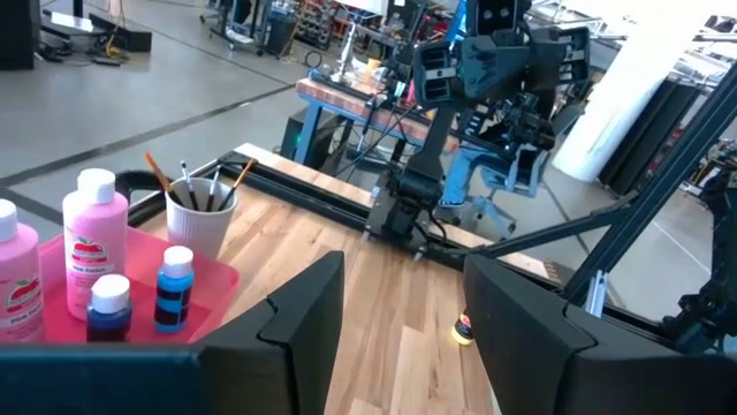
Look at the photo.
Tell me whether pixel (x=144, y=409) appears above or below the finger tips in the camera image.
below

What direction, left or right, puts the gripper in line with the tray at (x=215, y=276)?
left

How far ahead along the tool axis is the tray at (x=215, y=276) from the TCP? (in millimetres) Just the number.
286

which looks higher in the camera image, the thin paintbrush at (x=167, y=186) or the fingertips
the thin paintbrush at (x=167, y=186)

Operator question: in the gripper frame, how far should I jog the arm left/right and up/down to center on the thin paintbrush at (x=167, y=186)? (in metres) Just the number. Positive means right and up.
-0.25, -0.07

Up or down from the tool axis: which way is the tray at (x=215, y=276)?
down

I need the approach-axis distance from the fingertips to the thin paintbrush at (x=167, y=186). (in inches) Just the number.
13

